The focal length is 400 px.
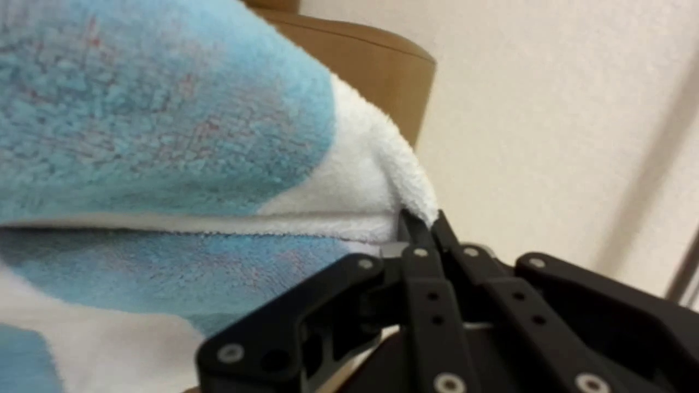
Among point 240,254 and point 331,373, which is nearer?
point 331,373

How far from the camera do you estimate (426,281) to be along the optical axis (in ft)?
0.34

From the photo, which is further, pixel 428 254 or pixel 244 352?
pixel 428 254

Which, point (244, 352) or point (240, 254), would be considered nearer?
point (244, 352)

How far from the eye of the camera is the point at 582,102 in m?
0.42

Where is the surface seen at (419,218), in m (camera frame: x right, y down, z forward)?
(0.026, 0.008, 0.154)

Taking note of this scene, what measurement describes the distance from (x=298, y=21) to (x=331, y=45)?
3.3 centimetres

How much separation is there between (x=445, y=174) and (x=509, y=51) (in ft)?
0.49

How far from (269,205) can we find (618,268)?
486 mm

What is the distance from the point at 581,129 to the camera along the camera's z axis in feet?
1.42

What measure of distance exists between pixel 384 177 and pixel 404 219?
0.81 inches

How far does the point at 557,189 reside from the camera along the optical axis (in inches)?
18.10

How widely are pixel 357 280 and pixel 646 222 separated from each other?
47.0 cm

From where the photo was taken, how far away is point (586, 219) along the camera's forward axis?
464 mm

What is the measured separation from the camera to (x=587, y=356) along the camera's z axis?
0.07m

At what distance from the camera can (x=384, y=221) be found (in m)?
0.16

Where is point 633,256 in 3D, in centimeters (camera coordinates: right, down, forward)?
(32.7, 6.8, 46.5)

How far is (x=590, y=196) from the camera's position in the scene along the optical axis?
45.4cm

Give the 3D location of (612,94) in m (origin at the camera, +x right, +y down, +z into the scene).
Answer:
(0.269, -0.106, 0.413)

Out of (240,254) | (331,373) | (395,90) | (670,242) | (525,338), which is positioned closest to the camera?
(525,338)

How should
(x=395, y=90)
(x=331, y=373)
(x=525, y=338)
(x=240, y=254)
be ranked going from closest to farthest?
(x=525, y=338), (x=331, y=373), (x=240, y=254), (x=395, y=90)

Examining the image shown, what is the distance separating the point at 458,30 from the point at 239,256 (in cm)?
37.3

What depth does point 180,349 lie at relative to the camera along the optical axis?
153 millimetres
